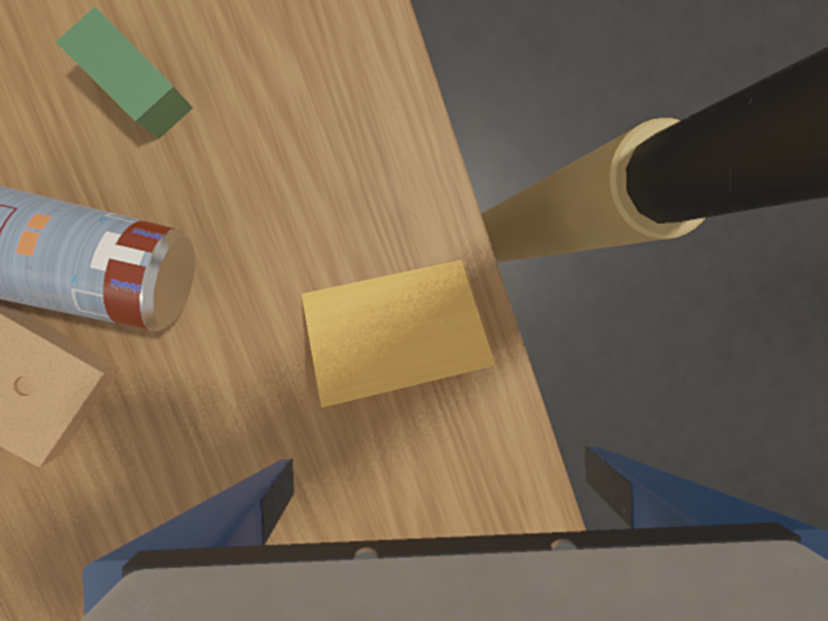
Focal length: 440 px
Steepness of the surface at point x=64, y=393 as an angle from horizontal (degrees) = 0
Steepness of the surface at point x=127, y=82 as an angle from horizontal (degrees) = 0
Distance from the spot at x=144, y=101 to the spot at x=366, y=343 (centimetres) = 20.5
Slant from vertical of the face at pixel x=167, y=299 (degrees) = 0
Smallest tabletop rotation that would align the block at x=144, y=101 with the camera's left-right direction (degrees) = 46
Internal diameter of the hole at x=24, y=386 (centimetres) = 1.3
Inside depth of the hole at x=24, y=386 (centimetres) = 0.4
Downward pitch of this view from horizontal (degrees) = 82
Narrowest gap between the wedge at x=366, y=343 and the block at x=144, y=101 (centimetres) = 14.2
